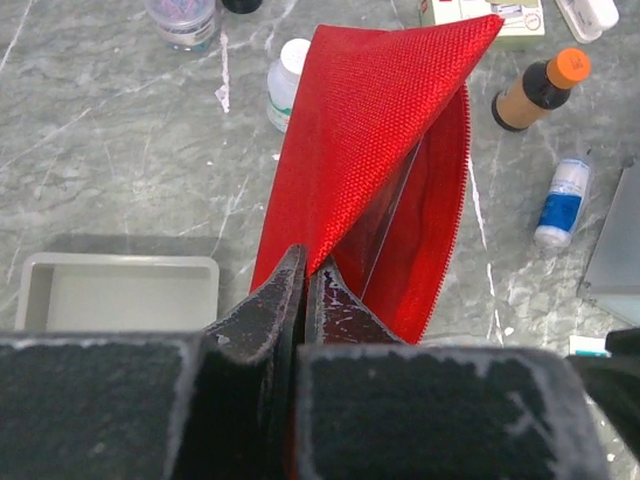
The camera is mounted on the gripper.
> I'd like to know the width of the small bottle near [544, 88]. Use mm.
The span of the small bottle near [544, 88] from edge to edge is 41 mm.
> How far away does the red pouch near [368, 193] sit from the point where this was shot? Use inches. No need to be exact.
Measured from the camera, the red pouch near [368, 193] is 5 in away.
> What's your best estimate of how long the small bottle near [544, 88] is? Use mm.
Tip to tip, the small bottle near [544, 88] measures about 98 mm.
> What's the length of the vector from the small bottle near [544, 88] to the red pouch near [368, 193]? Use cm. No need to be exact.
distance from the small bottle near [544, 88] to the red pouch near [368, 193] is roughly 32 cm
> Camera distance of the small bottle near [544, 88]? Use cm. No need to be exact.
Looking through the camera, the small bottle near [544, 88] is about 38 cm away.
